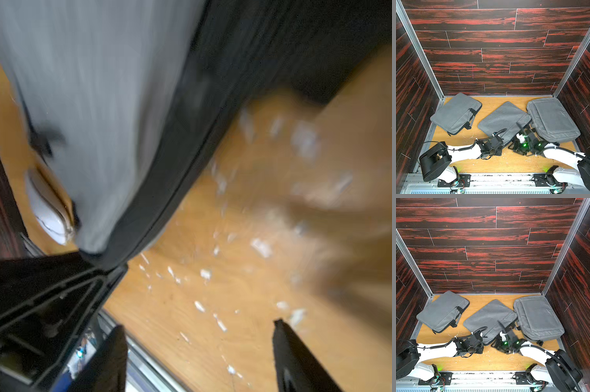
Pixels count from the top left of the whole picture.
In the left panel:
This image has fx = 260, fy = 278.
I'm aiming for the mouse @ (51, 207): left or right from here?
left
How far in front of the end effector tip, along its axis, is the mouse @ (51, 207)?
around 19.9 cm
